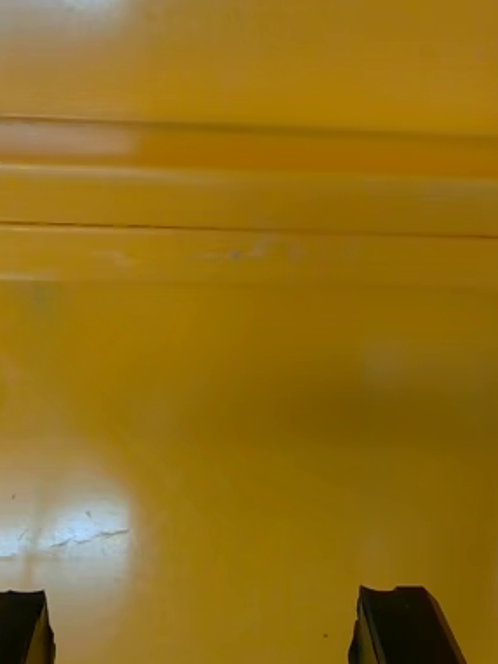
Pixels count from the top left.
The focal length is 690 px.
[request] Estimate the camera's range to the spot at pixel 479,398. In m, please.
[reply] 0.27 meters
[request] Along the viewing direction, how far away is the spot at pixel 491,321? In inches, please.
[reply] 10 inches
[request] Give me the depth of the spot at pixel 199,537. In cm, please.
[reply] 28 centimeters
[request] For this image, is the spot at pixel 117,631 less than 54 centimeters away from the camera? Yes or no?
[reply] yes
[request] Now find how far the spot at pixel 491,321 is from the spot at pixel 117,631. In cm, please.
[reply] 20 centimeters
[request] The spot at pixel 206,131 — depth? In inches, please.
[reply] 9 inches
